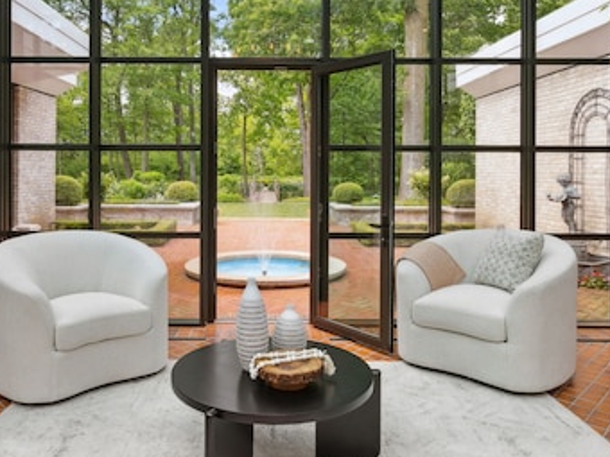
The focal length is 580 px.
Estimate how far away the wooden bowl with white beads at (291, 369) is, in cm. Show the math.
Opposite edges: (249, 374), (335, 367)
Actual span ≈ 34.3 cm
Apparent span = √((335 - 249)² + (374 - 367)²) = 86 px
Depth = focal length × actual span / apparent span = 580 × 34.3 / 86 = 231.3 cm
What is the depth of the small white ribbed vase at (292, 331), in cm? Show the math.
Opposite edges: (289, 305), (289, 350)
Actual span ≈ 19.2 cm
Apparent span = 350 - 305 = 45 px
Depth = focal length × actual span / apparent span = 580 × 19.2 / 45 = 247.5 cm
